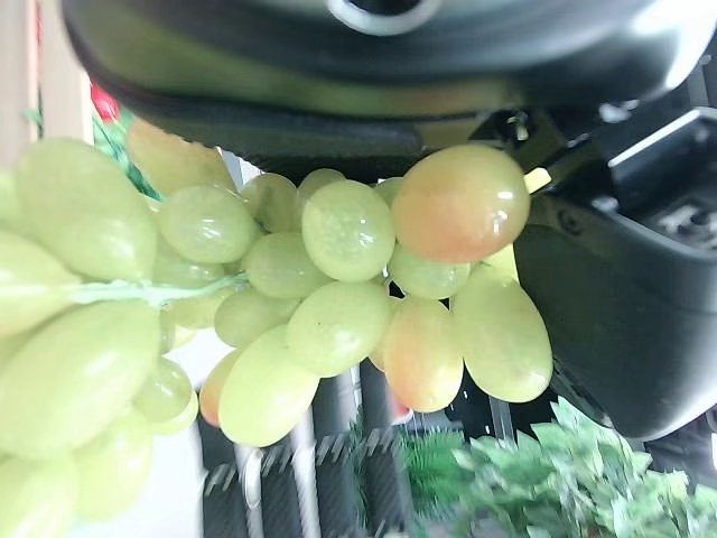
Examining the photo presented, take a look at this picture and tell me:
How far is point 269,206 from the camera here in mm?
92

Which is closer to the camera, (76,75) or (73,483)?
(73,483)

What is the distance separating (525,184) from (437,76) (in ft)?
0.09

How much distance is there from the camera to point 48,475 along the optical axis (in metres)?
0.07

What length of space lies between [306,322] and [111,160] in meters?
0.05

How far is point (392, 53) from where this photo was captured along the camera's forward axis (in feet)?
0.15

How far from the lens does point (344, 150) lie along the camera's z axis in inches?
2.47

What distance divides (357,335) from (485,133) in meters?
0.05

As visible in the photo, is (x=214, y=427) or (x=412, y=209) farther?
(x=214, y=427)

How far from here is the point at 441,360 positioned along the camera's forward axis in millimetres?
83

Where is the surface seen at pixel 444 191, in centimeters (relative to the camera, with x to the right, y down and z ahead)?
(1.2, -1.6, 6.3)

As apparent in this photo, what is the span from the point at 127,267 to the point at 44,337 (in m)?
0.02

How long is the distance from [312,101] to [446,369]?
0.209 ft

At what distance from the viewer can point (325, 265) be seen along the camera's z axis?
3.01 inches

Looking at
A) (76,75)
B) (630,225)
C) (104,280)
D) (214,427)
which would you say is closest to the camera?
(630,225)

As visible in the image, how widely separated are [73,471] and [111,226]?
5.1 centimetres

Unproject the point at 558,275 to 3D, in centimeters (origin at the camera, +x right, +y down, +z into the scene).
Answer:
(3.5, -0.1, 6.6)

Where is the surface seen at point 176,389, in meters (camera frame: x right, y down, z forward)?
(-0.049, 0.027, 0.082)

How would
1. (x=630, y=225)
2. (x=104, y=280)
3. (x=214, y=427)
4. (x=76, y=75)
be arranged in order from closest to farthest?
(x=630, y=225) < (x=104, y=280) < (x=214, y=427) < (x=76, y=75)

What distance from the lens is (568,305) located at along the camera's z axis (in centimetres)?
6.7

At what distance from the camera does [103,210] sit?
6.8cm

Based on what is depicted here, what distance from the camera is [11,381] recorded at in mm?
61
